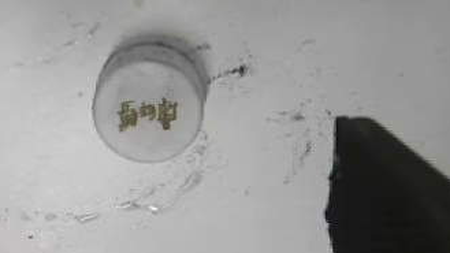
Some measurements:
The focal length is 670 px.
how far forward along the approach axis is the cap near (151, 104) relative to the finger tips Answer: 4.6 cm
